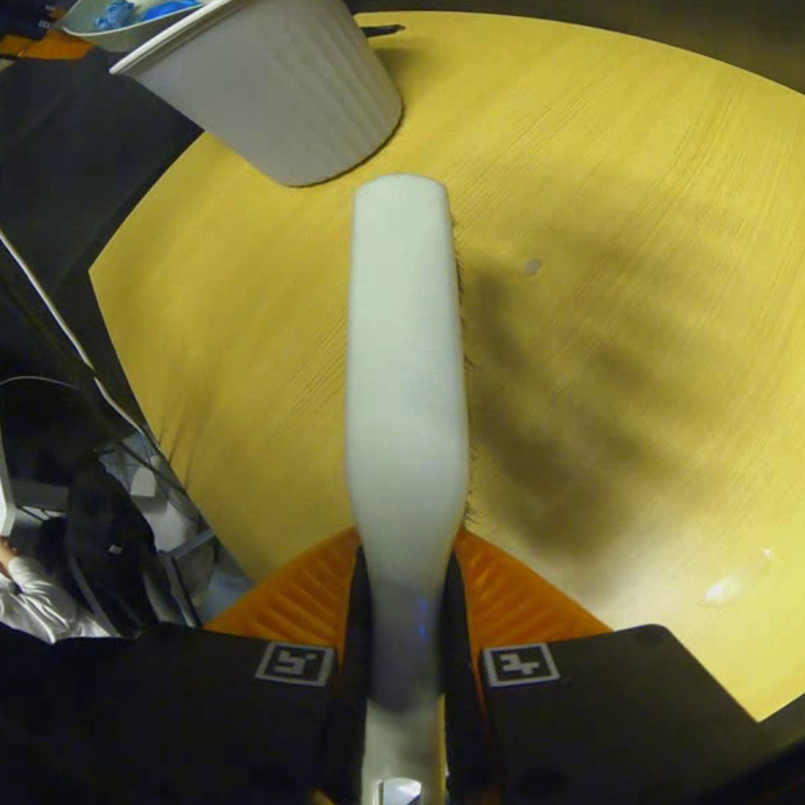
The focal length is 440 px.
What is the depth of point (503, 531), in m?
0.198
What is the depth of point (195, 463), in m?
0.291
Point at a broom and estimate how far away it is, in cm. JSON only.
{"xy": [406, 394], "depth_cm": 9.8}
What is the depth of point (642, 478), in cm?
17.7
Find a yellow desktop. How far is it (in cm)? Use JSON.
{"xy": [685, 327], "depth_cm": 18.8}
